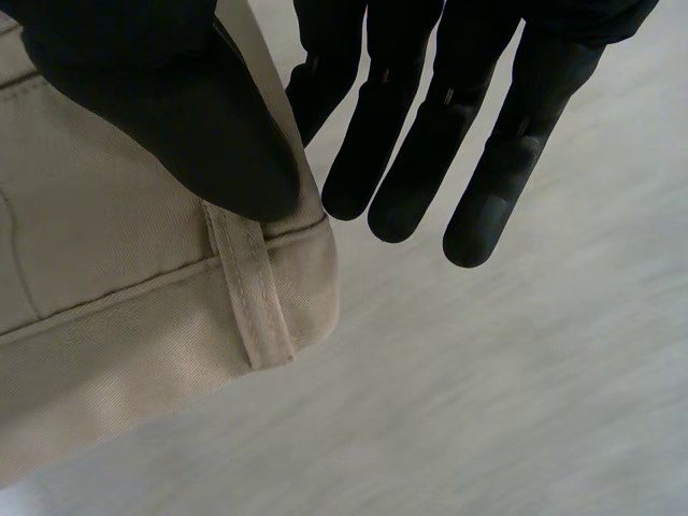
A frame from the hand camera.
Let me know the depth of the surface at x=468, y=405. About 51.7 cm.
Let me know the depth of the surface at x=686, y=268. About 54.3 cm.
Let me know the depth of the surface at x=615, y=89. About 56.3 cm.
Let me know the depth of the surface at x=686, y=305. About 53.8 cm.
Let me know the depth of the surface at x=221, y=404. About 50.4 cm.
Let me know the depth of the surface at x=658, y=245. About 54.5 cm.
